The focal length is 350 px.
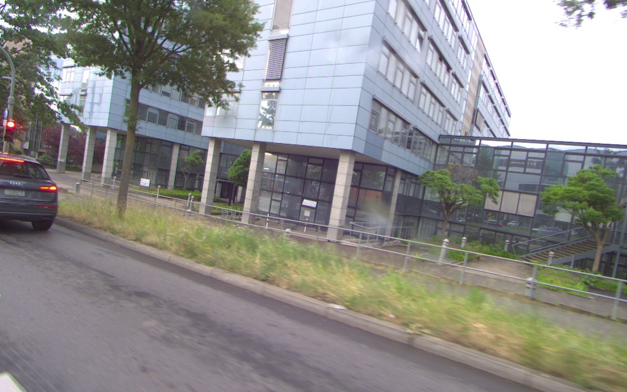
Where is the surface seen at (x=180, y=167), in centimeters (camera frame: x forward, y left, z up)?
(4221, 1598, 330)

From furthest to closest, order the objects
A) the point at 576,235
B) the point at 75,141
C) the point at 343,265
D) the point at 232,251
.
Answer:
the point at 75,141, the point at 576,235, the point at 343,265, the point at 232,251

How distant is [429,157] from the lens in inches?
1263

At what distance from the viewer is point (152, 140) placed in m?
43.9

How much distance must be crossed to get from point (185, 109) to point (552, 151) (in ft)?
130

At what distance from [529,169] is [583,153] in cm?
360

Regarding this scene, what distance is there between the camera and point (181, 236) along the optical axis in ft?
25.7

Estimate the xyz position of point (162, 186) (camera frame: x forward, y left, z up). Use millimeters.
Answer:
(43601, 18690, 1072)

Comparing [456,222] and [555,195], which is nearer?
[555,195]

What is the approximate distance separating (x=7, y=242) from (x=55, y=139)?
57506 mm

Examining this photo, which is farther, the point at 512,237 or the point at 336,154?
the point at 512,237

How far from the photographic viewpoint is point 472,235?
2965cm

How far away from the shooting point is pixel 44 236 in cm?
779

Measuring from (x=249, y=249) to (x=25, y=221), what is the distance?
476cm

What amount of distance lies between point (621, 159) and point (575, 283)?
16.3 metres

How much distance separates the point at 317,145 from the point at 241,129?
7.03 meters

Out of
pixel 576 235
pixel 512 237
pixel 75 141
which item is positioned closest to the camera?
pixel 576 235

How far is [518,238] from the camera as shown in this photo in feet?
90.7

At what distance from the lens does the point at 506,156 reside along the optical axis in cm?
2858

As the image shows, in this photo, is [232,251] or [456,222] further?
[456,222]

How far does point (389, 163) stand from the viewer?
78.7ft

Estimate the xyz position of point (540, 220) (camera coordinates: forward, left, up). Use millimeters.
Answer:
(26790, -18032, -1846)

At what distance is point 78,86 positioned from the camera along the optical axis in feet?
138
